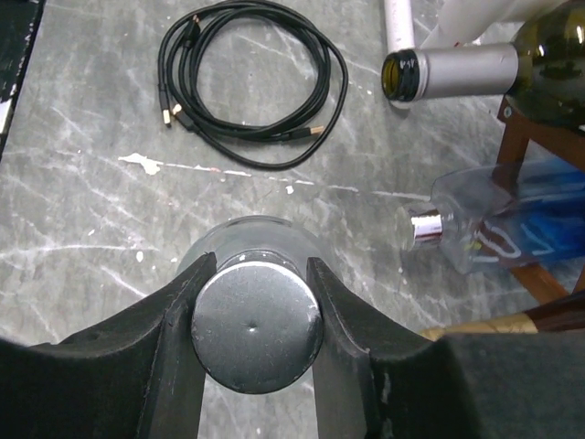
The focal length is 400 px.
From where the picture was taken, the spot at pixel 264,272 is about 9.9 cm away.
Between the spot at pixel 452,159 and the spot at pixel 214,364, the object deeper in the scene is the spot at pixel 452,159.
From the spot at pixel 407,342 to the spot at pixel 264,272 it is 3.9 cm.
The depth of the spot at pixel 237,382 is 9.6 cm.
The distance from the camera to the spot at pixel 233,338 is 9.7 cm.
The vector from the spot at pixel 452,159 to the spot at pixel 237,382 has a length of 35.0 cm.
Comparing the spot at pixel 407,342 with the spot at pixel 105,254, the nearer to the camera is the spot at pixel 407,342.
